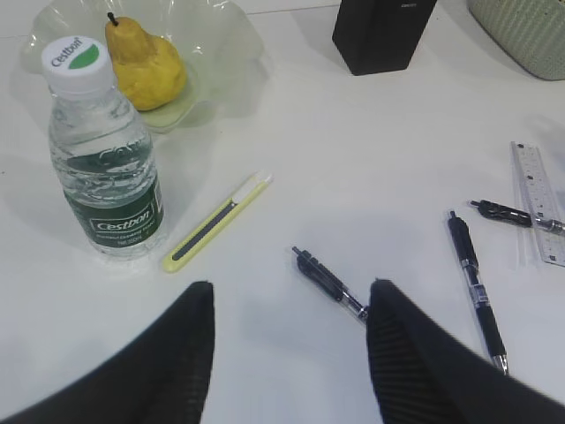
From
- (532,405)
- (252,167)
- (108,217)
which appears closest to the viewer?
(532,405)

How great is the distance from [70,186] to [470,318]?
0.315 metres

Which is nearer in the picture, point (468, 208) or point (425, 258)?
point (425, 258)

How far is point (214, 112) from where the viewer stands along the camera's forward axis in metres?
0.454

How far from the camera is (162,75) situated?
0.404 m

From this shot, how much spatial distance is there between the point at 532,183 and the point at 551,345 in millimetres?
168

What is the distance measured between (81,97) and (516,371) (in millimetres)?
355

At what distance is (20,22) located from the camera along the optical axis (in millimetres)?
498

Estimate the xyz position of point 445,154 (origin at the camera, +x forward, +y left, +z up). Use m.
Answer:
(0.460, -0.171, 0.046)

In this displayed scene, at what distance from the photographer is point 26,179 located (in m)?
0.382

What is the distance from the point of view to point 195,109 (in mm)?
452

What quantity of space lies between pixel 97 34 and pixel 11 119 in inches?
4.91

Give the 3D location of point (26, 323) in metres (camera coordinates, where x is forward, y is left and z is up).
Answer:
(0.315, 0.185, -0.090)

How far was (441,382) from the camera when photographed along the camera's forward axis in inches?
2.85

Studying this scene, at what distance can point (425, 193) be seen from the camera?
426mm

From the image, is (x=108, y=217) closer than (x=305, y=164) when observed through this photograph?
Yes

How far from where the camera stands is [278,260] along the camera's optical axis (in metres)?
0.367
